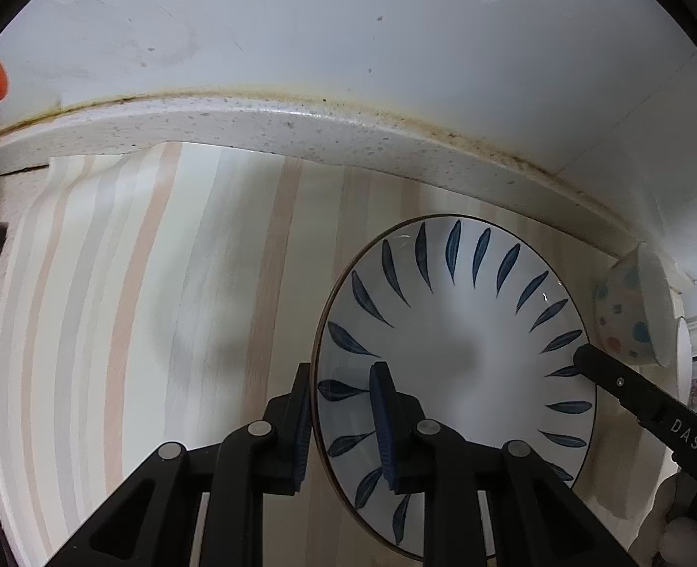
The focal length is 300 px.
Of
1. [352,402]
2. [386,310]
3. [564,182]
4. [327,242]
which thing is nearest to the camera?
[352,402]

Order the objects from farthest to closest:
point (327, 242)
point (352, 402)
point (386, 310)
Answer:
1. point (327, 242)
2. point (386, 310)
3. point (352, 402)

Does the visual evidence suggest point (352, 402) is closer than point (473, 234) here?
Yes

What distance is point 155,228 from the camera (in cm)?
16.1

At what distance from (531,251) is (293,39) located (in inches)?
7.33

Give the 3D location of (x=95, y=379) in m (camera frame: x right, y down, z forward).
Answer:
(-0.153, 0.057, 0.126)

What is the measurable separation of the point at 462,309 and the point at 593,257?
0.229 m

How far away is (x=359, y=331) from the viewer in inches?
5.38

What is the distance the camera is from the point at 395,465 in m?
0.066

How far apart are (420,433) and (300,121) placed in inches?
7.11

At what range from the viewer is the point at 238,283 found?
164 mm

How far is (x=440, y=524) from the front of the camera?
0.142 ft

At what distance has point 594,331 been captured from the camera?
219mm

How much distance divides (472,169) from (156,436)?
0.904ft

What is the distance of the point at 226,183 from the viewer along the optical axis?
0.179m

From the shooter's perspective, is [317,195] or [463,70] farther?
[317,195]

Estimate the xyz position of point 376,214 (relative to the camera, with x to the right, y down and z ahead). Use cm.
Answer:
(1.9, -4.6, 19.6)

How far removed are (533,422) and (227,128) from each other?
27.6 centimetres

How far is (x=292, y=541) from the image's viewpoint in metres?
0.126

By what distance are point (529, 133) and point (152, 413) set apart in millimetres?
306

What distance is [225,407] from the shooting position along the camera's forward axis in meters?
0.143

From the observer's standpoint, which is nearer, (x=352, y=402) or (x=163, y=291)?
(x=352, y=402)

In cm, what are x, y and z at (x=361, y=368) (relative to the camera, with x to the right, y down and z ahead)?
(0.6, 4.0, 13.6)
